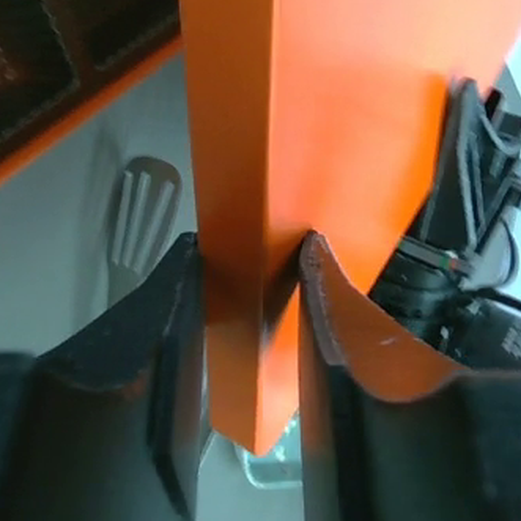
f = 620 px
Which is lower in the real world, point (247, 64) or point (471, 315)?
point (471, 315)
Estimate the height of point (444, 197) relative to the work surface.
5.4 in
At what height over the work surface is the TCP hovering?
5.7 in
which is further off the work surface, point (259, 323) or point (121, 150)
point (259, 323)
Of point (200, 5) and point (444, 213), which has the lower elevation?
point (444, 213)
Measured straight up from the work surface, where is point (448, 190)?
5.5 in
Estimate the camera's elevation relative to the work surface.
9.2 in
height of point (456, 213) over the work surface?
5.6 in
